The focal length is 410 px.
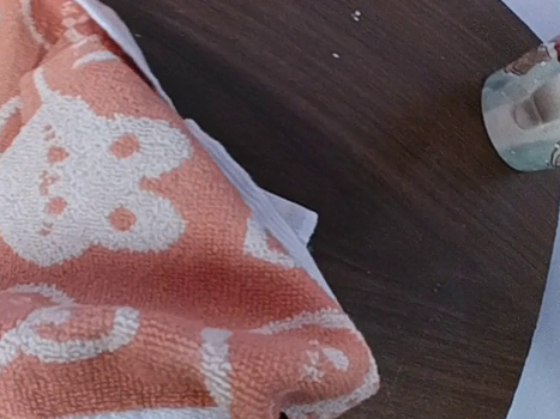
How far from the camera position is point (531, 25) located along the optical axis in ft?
0.953

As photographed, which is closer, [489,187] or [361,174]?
[361,174]

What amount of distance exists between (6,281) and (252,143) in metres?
0.119

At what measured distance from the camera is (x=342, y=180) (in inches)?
7.84

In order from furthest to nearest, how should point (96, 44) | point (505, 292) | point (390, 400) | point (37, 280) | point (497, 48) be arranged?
point (497, 48) > point (505, 292) > point (390, 400) > point (96, 44) > point (37, 280)

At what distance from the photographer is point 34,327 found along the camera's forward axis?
81 mm

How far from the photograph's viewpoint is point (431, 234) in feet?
0.714

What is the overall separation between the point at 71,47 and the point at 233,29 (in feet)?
0.282

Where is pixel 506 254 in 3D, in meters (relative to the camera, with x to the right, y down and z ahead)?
(0.152, 0.030, 0.243)

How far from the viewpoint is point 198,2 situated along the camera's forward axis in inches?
7.15

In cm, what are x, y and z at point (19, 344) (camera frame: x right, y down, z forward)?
(-6.0, 3.1, 7.7)

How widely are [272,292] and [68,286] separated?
6.0 centimetres

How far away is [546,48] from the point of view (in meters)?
0.196

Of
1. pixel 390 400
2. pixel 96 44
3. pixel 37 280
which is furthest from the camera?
pixel 390 400

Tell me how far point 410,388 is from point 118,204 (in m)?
0.181

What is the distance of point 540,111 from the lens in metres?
0.171

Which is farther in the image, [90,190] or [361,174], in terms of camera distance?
[361,174]

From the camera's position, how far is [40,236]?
107 mm

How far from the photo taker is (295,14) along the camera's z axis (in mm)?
201

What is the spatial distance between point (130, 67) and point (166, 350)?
0.095 meters

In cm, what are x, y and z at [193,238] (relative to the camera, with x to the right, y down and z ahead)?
(-2.5, 0.8, 11.4)

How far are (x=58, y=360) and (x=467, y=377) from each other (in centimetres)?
22.9

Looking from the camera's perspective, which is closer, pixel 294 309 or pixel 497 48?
pixel 294 309
